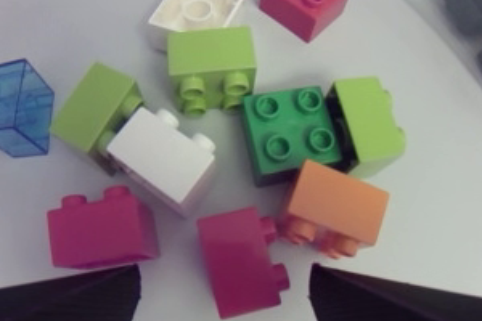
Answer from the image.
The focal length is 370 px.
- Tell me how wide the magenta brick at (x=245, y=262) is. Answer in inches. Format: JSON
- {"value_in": 0.8}
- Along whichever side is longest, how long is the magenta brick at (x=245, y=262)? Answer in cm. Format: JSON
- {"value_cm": 3.1}
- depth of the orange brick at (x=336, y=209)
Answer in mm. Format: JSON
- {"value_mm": 112}
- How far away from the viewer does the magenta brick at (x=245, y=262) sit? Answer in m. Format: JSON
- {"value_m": 0.108}
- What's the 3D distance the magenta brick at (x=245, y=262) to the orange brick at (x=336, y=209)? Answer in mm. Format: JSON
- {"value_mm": 33}
